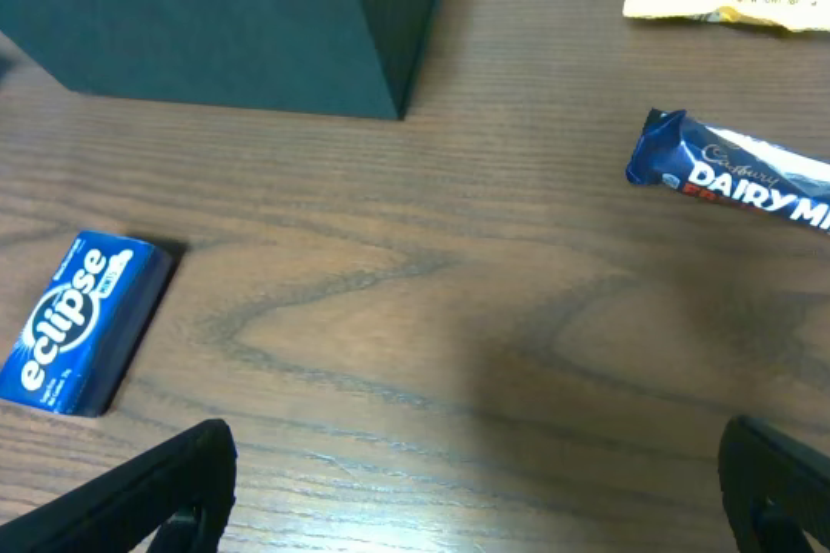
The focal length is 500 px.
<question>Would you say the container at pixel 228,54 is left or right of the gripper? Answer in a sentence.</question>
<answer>From the hand's current position, the container at pixel 228,54 is to the left.</answer>
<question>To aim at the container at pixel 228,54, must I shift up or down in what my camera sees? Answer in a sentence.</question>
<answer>In the camera picture, the jaws need to travel toward the container at pixel 228,54 by going up.</answer>
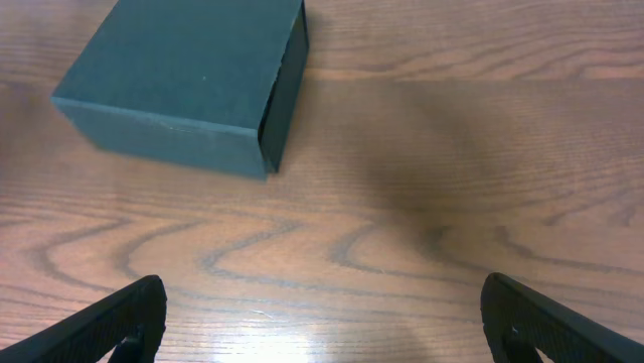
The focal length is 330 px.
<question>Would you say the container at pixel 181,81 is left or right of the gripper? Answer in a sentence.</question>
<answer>From the hand's current position, the container is to the left.</answer>
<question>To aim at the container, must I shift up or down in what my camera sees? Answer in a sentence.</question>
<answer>In the camera picture, the jaws need to travel toward the container by going up.</answer>
